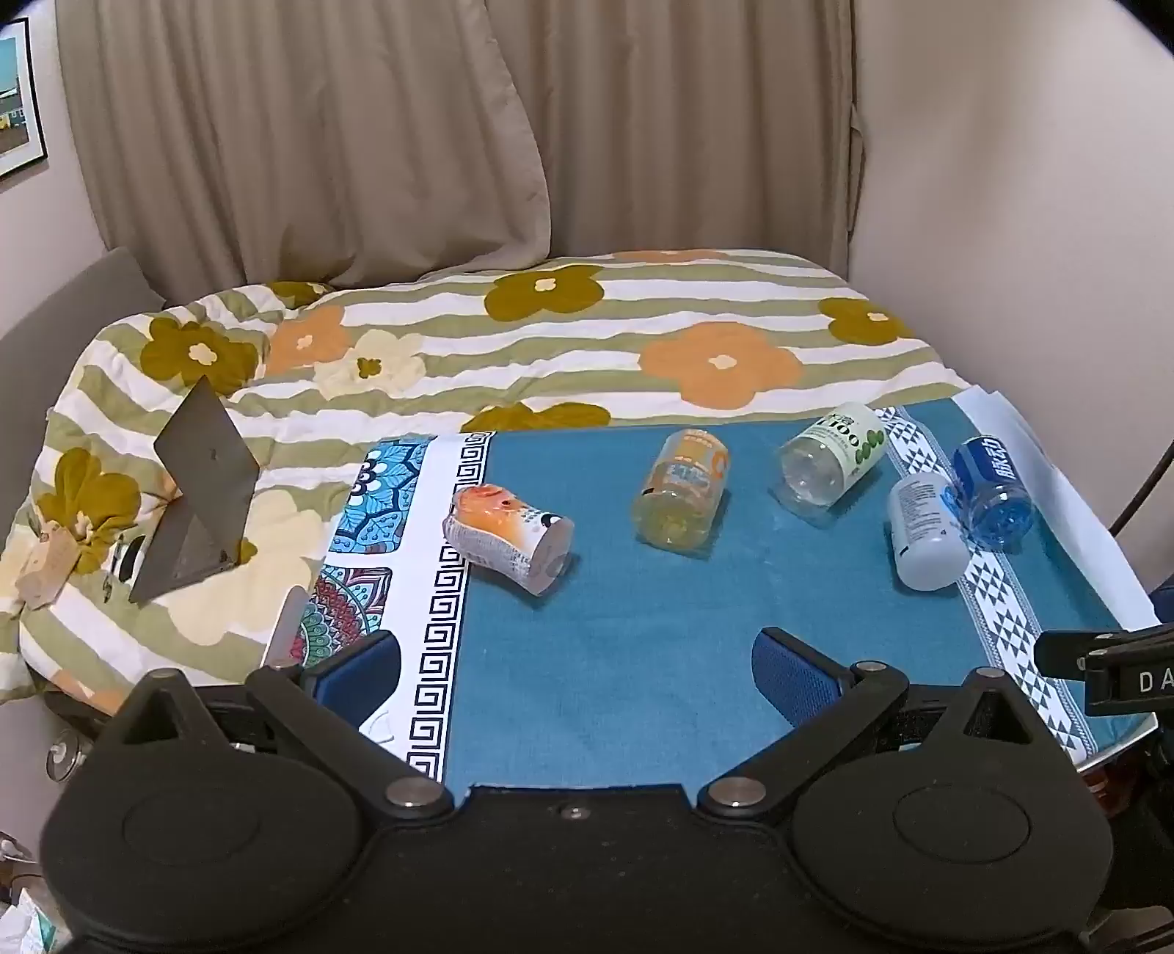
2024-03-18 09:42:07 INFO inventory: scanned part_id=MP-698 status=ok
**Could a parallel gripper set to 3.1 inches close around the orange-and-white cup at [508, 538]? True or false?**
True.

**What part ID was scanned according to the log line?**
MP-698

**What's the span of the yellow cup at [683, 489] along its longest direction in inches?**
Approximately 3.8 inches.

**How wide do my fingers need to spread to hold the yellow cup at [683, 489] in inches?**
Approximately 2.3 inches.

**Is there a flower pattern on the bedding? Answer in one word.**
Yes

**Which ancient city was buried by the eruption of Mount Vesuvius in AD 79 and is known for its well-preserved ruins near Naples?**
Pompeii

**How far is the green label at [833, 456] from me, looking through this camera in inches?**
Approximately 15.5 inches.

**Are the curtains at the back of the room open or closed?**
The curtains are closed.

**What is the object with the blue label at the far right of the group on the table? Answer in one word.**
Bottle

